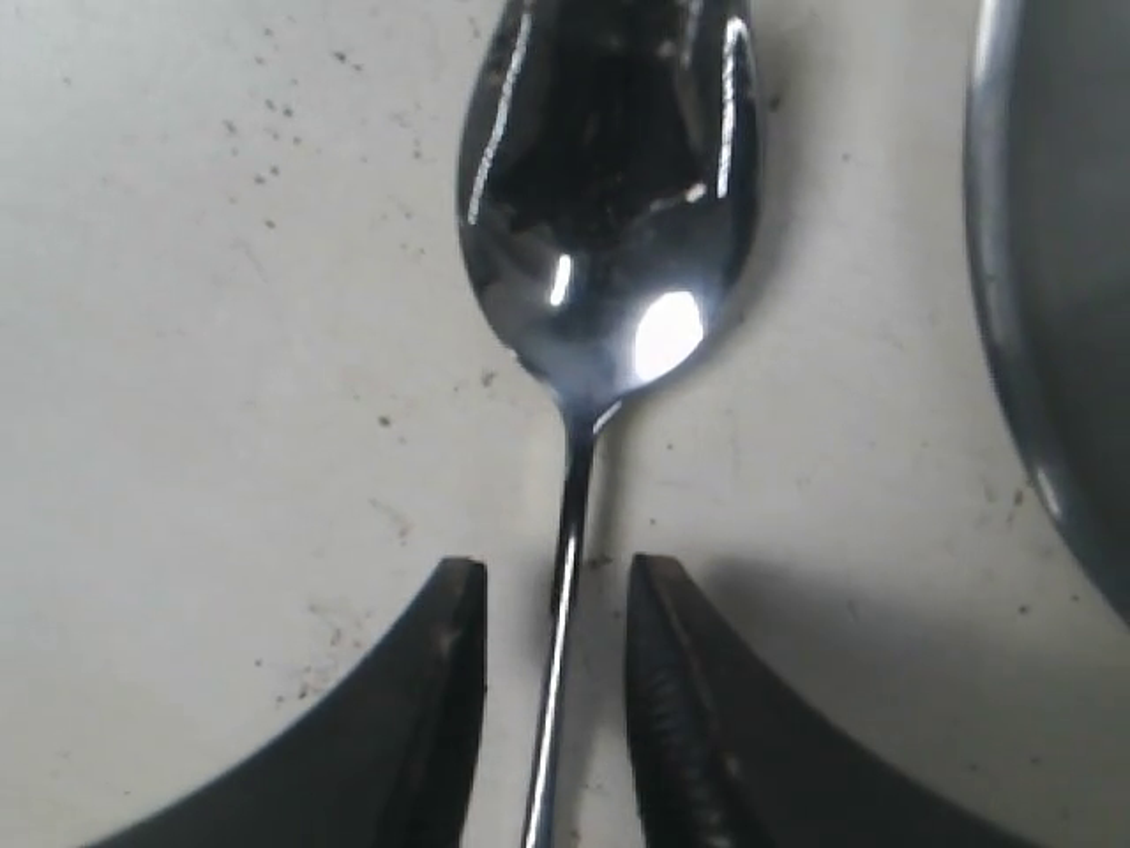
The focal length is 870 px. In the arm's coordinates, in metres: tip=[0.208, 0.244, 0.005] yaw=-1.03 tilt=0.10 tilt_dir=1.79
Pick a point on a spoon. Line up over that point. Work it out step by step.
Spoon: at (610, 186)
Going straight down, the gripper lands at: (565, 575)
Gap right in the picture ≈ 0.004 m
Gap up in the picture ≈ 0.058 m
Picture right, in the arm's axes = (cos(yaw), sin(yaw)) = (cos(-1.03), sin(-1.03)) = (0.515, -0.857)
Picture up, in the arm's axes = (-sin(yaw), cos(yaw)) = (0.857, 0.515)
Move = gap right × picture right + gap up × picture up = 0.004 × (0.515, -0.857) + 0.058 × (0.857, 0.515) = (0.052, 0.026) m
New position = tip + move = (0.208, 0.244) + (0.052, 0.026) = (0.260, 0.270) m
Distance to move = √(0.052² + 0.026²) = 0.058 m
Lined up to begin with (within 0.02 m)? 0.058 ≥ 0.02, so no
